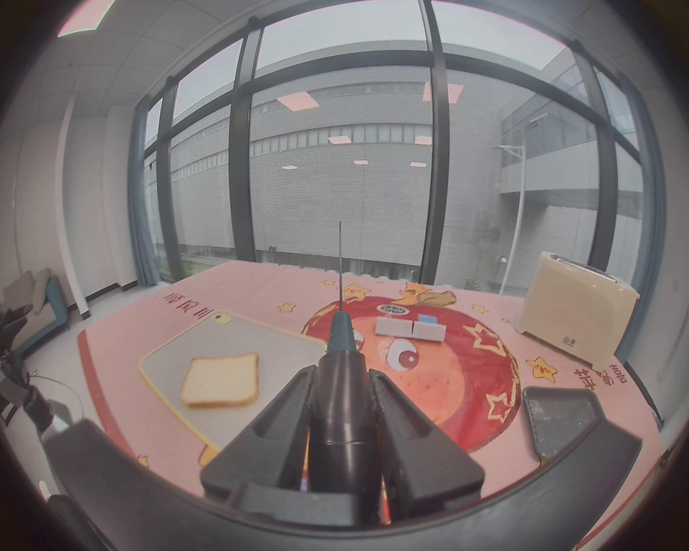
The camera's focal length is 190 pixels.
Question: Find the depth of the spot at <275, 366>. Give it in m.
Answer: 0.231 m

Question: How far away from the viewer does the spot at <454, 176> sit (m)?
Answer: 0.932 m

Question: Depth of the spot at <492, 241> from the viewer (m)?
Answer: 0.987 m

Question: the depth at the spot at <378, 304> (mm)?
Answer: 404 mm

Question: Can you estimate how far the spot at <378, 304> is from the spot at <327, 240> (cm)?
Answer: 99.7 cm

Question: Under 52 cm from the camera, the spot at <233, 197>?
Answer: No

